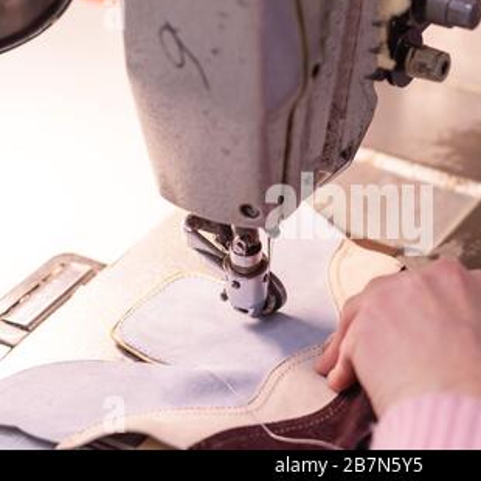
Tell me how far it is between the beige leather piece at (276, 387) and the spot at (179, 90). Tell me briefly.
~15.8 centimeters

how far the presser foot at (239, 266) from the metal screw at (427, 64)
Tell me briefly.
approx 13.5 centimeters

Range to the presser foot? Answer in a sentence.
It's about 83.1 centimeters away.

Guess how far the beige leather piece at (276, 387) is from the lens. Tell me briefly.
Roughly 82.3 centimeters.

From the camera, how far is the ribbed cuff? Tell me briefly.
Maybe 74.9 centimeters.

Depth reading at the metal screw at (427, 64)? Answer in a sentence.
The metal screw at (427, 64) sits about 81.9 centimeters away.

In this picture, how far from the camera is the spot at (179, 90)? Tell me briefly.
76.0 centimeters or so.

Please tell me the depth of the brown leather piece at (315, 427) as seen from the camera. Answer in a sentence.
It's roughly 80.0 centimeters from the lens.

